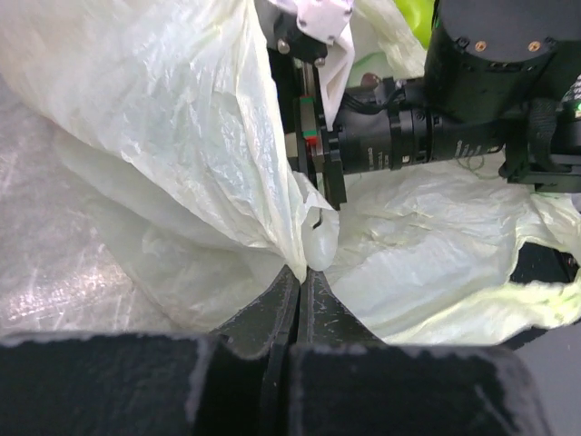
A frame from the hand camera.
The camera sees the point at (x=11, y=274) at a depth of 32 cm.
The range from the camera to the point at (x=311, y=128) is 21 cm.
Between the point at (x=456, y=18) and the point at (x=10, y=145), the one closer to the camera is the point at (x=456, y=18).
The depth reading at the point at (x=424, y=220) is 28 cm.
